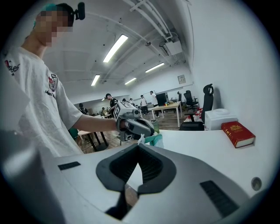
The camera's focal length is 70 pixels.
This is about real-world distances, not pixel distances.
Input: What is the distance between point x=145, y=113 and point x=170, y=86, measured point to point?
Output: About 2.79m, straight-line.
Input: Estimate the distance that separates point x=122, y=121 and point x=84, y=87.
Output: Best guess: 5.60m.
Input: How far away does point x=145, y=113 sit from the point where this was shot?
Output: Estimated at 4.99m.
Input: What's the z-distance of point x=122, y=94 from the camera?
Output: Approximately 6.01m.
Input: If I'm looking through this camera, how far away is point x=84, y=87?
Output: It's 3.84m away.
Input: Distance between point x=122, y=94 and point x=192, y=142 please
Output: It's about 6.21m.
